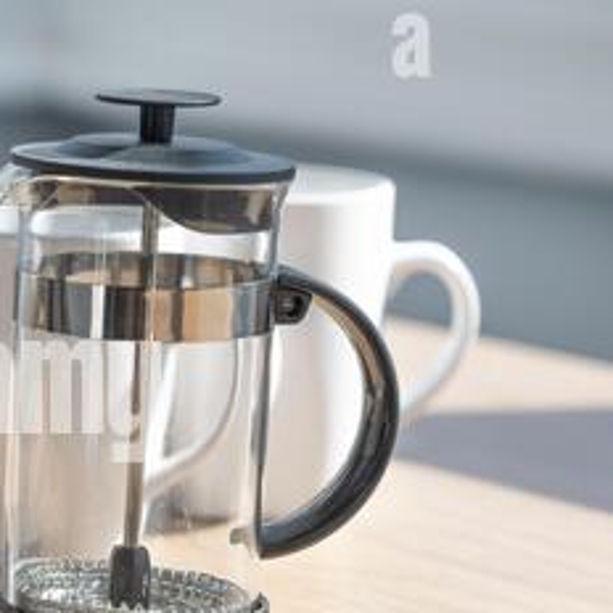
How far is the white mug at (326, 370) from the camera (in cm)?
125.0
